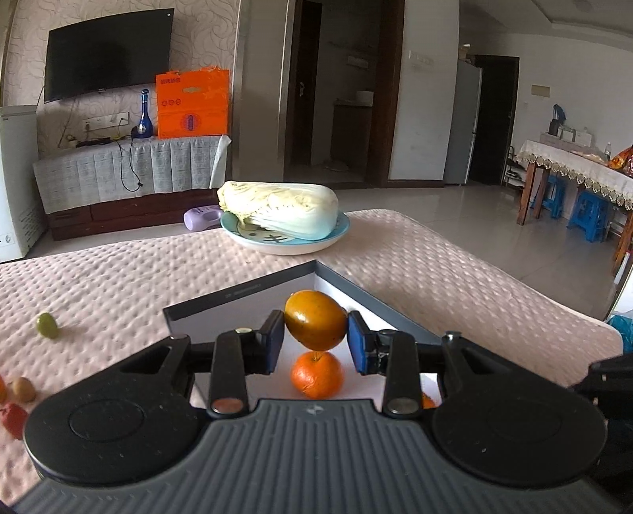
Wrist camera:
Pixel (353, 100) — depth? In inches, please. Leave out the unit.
125.4
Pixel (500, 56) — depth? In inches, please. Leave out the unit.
114.1
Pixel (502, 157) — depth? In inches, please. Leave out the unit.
132.4
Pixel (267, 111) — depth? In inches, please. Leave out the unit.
75.0
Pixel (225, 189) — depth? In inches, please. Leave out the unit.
18.2
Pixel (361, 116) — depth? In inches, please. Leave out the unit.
113.7
